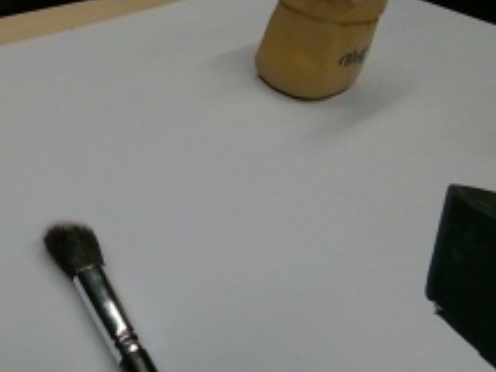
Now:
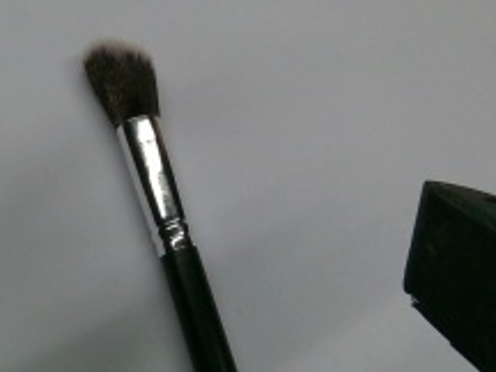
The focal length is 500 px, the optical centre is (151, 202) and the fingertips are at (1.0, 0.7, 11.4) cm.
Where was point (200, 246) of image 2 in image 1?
[151, 353]
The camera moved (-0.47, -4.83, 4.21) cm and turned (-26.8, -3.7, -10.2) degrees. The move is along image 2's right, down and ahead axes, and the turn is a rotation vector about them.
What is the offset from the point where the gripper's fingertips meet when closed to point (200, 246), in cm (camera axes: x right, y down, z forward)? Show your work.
Match in image 1: (151, 353)
Lens distortion: small
Corrected for the turn = (151, 353) rotated by (26.8, 3.7, 10.2) degrees = (178, 116)
Parallax in y = 116 − 246 = -130 px
Pixels from centre = 116 − 202 = -86 px
Depth = (focal length × move down − pixels from centre × move ahead) / parallax = (500 × (-4.83) − (-86) × 4.21) / (-130) = (-2415 − (-362.06)) / (-130) = -2052.94 / (-130) = 15.8 cm
Right of the camera = (x − centre x) × depth / focal length = (200 − 151) × 15.8 / 500 = 1.5 cm
Down from the camera = (y − centre y) × depth / focal length = (246 − 202) × 15.8 / 500 = 1.4 cm
From the fingertips = (right, down, depth) − fingertips = (1.5, 1.4, 15.8) − (1.0, 0.7, 11.4) = (0.5, 0.7, 4.4) cm
Between the fingers? no
